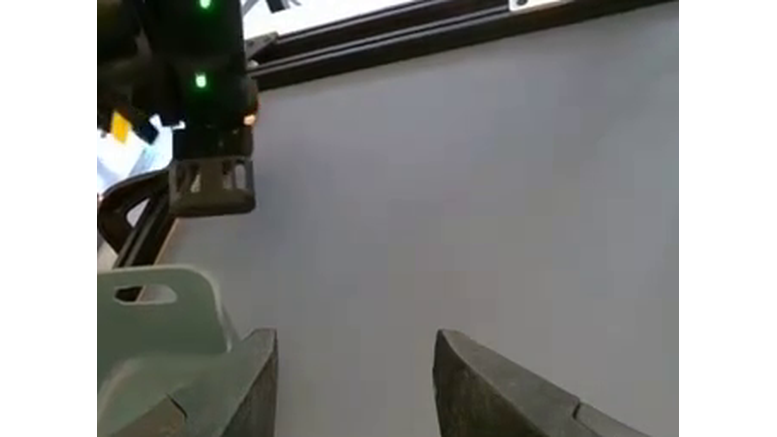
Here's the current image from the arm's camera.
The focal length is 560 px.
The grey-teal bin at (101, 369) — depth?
~32.9cm
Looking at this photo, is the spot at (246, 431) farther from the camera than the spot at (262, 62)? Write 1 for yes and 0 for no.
0
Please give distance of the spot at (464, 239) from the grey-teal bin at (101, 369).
~24.4cm
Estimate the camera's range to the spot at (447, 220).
~35.9cm
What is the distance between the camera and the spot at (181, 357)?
~32.7cm
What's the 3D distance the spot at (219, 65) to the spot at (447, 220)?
~17.0cm
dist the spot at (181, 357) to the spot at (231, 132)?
~14.7cm
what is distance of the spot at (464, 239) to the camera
~34.5cm
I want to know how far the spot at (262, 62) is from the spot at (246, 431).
~54.1cm
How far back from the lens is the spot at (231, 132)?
~35.5cm
